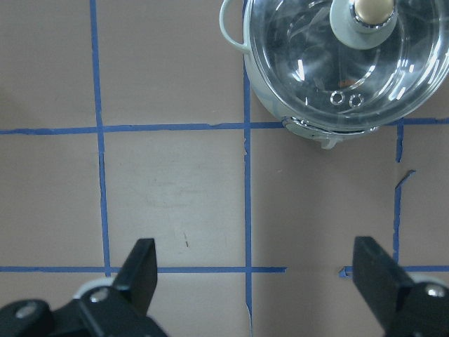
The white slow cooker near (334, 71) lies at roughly 45.9 centimeters from the camera.
